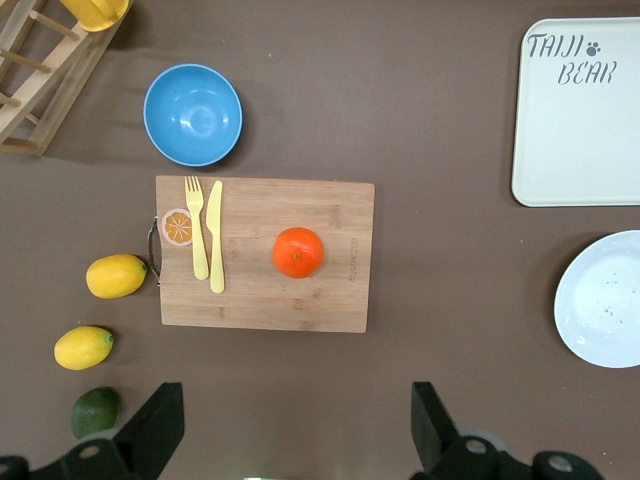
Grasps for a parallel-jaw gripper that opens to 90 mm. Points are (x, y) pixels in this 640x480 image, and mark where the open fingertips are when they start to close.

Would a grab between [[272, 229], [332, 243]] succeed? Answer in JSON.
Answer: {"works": false, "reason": "slips"}

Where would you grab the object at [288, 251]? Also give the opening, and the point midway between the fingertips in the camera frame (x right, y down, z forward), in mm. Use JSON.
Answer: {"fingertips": [[268, 243], [327, 259]], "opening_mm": 90, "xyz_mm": [-37, 11, 572]}

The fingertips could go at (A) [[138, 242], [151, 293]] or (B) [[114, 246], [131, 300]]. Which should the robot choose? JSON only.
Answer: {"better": "B", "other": "slips"}

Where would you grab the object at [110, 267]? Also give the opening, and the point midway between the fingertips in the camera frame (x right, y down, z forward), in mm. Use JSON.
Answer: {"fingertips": [[112, 248], [128, 299]], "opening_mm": 83, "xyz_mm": [-314, 46, 596]}

